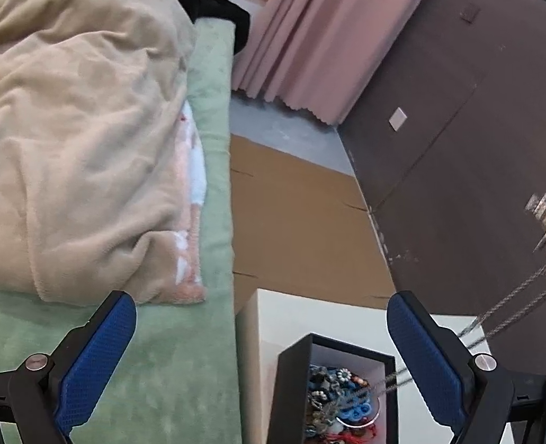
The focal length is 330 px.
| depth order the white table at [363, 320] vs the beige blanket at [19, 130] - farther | white table |
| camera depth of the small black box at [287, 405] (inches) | 9.6 |
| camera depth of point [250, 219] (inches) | 42.0 |
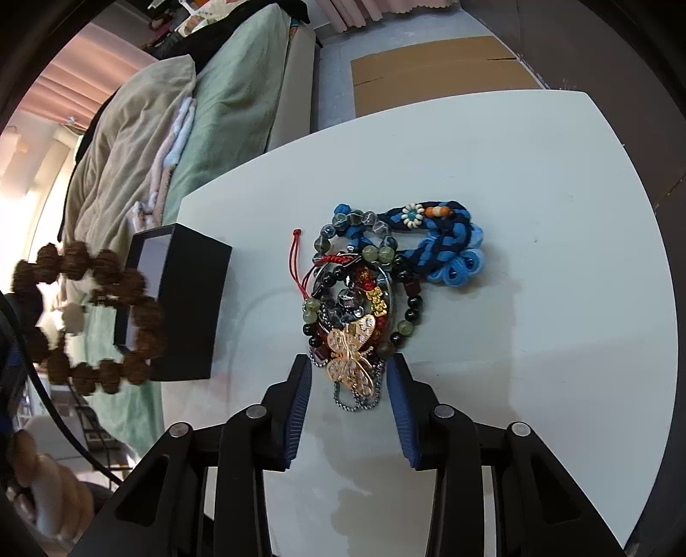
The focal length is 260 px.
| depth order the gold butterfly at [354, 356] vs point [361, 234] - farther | point [361, 234] |
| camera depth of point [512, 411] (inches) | 4.1 |
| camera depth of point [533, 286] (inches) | 4.4 |
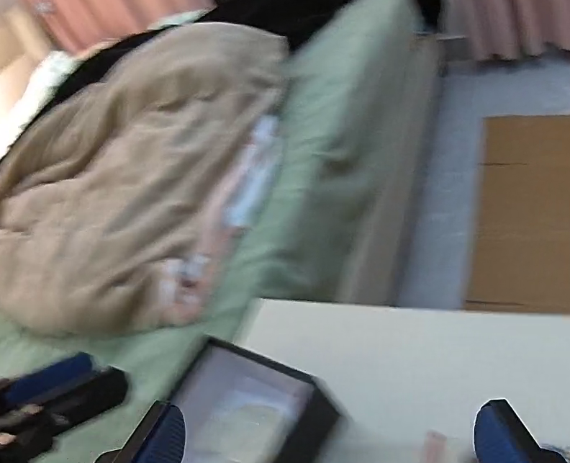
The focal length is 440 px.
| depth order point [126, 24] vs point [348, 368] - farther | point [126, 24] |
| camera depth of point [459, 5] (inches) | 51.9 |
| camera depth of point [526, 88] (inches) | 48.8 |
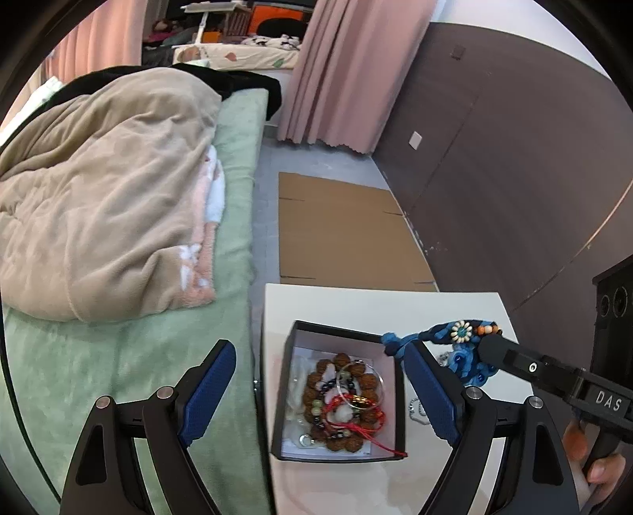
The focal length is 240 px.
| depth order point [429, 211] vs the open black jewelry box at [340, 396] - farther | point [429, 211] |
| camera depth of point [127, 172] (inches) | 9.5 |
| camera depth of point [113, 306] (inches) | 6.8 |
